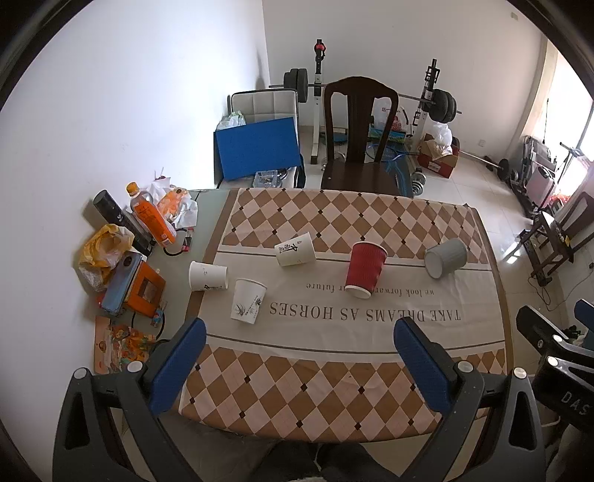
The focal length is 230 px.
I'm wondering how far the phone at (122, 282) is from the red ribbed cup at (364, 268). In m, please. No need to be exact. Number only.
0.56
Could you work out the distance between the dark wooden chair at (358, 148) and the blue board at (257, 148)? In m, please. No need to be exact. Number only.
0.59
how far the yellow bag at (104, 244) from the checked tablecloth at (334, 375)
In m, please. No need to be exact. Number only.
0.64
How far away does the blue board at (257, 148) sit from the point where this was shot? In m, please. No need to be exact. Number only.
1.14
